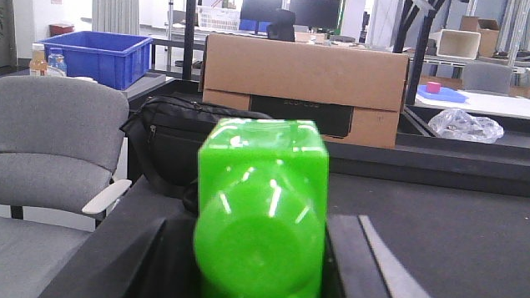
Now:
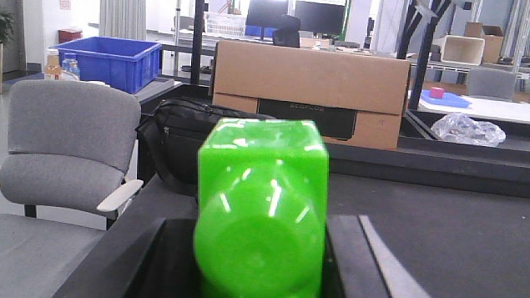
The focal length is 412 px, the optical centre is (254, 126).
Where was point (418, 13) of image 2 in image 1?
[415, 6]
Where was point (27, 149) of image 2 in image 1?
[10, 148]
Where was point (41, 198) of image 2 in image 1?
[26, 198]
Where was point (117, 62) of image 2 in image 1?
[105, 57]
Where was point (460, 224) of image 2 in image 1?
[460, 226]
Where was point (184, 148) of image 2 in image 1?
[171, 147]
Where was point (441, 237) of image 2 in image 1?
[441, 240]
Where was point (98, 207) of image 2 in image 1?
[85, 208]
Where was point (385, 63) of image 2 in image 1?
[382, 58]
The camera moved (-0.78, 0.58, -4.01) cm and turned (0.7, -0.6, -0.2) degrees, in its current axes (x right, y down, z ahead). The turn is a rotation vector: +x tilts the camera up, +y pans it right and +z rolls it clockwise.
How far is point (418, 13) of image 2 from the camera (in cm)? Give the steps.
In image 1: (415, 6)
Lens distortion: small
Without the rotation = (415, 6) rotated by (-0.7, 0.6, 0.2) degrees = (420, 12)
Parallax in x = 420 - 418 = 2 px, too small to triangulate
Depth by eye ≈ 170.1 cm
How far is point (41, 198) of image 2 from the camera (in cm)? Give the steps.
In image 1: (26, 198)
Lens distortion: small
Without the rotation = (26, 198) rotated by (-0.7, 0.6, 0.2) degrees = (31, 202)
Parallax in x = 31 - 41 = -10 px
Pixels from centre = 31 - 254 = -223 px
Depth = (focal length * move right - pixels from centre * move ahead) / parallax = (412 * (-0.78) - (-223) * (-4.01)) / (-10) = (-321.36 - 894.23) / (-10) = -1215.59 / (-10) = 121.6 cm
